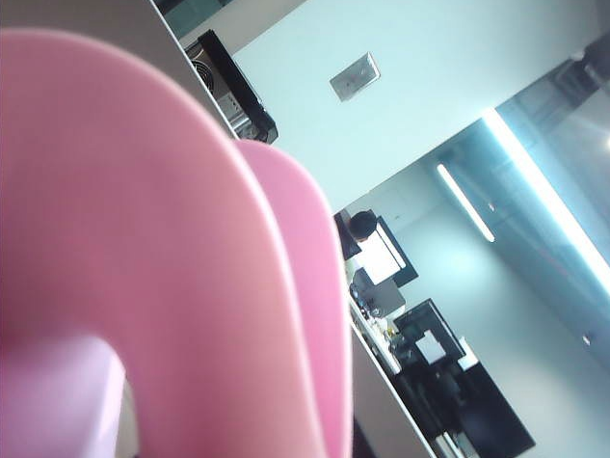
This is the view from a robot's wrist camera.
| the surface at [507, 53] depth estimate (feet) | 5.6 |
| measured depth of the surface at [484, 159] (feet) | 11.2 |
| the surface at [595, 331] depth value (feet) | 10.6 |
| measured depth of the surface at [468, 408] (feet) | 7.8 |
